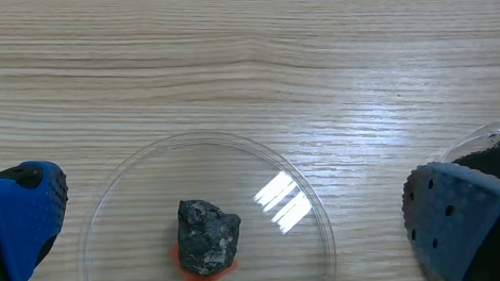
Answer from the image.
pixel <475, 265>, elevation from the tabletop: 7.7 cm
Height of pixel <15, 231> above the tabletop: 7.8 cm
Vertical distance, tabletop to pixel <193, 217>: 2.2 cm
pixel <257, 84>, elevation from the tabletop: 0.0 cm
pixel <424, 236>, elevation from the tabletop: 6.2 cm
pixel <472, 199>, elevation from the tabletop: 8.2 cm
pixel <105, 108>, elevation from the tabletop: 0.0 cm
